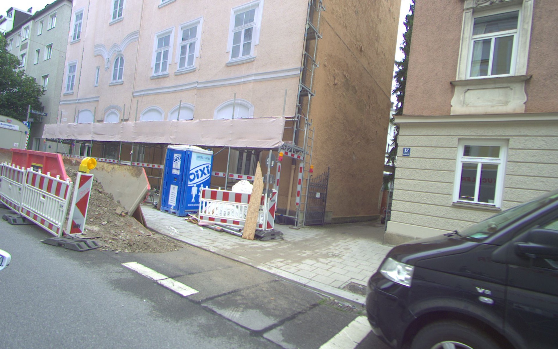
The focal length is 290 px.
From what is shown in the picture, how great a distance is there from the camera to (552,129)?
22.8 feet

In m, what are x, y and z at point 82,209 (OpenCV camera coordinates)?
(-3.51, 0.47, 5.07)

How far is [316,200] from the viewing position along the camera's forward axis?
11.7 m

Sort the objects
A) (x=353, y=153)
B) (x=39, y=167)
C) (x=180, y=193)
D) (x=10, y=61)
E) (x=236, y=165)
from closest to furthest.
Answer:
1. (x=39, y=167)
2. (x=180, y=193)
3. (x=236, y=165)
4. (x=353, y=153)
5. (x=10, y=61)

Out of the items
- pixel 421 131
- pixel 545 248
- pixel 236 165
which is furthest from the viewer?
pixel 236 165

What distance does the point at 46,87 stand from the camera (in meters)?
26.6

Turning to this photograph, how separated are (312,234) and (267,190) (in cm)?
305

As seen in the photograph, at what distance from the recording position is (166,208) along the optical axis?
9.81 meters

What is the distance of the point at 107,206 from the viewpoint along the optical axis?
7075mm

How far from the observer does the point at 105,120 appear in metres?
16.4

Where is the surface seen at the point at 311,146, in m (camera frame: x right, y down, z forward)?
(1.17, -1.28, 10.67)

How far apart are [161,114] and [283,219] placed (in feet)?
25.4

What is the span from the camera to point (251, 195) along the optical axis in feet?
26.6

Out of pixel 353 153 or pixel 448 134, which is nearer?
pixel 448 134

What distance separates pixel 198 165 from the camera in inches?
381

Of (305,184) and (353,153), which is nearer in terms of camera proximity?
(305,184)

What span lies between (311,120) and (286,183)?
2433 mm

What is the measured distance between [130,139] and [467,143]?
1341cm

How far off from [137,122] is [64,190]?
8905 millimetres

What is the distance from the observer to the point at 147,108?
14.2 m

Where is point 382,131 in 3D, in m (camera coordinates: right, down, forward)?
(6.47, -3.11, 18.13)

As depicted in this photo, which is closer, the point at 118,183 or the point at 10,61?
the point at 118,183

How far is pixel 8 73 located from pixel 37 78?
4.93 metres
